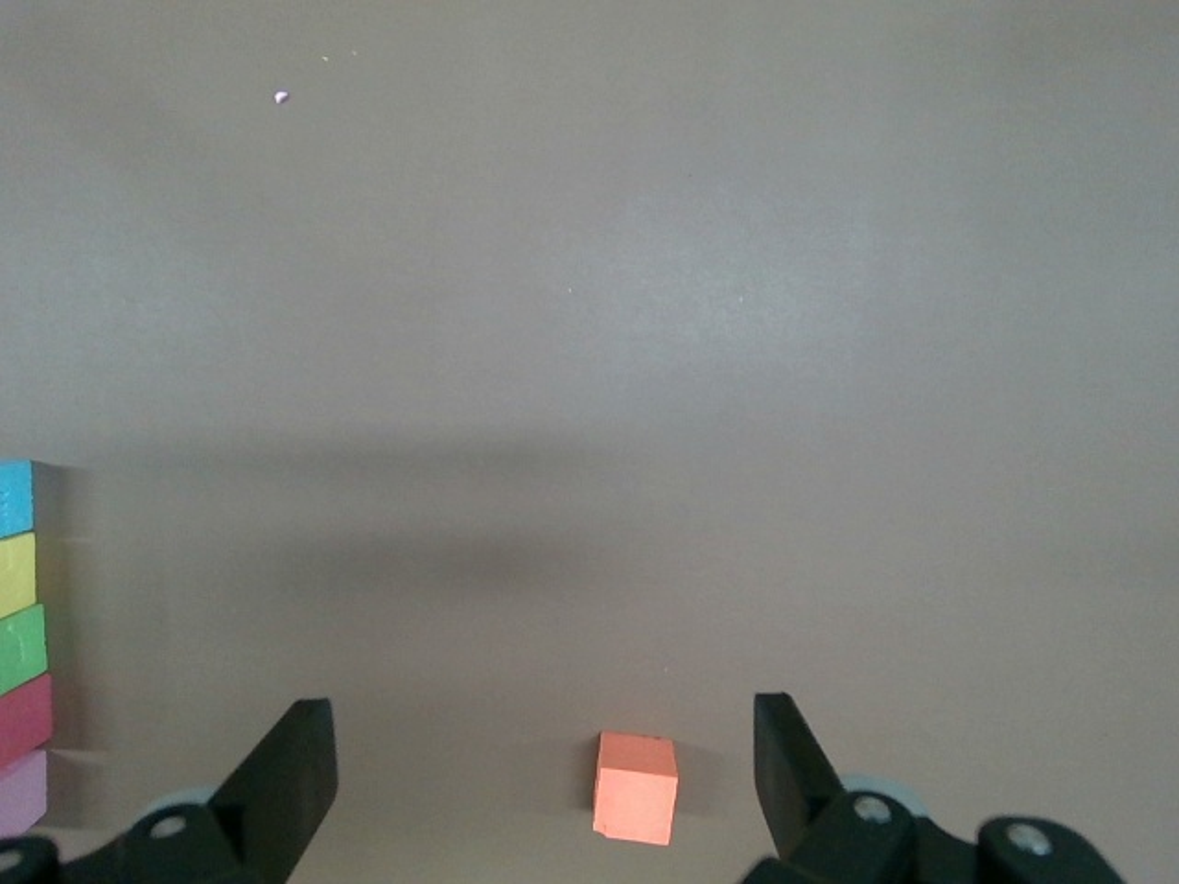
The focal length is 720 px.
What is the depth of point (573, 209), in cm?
56.0
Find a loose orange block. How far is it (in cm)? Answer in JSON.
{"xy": [638, 789], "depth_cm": 56.2}
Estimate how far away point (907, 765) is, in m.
0.61
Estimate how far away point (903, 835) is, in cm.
9.9
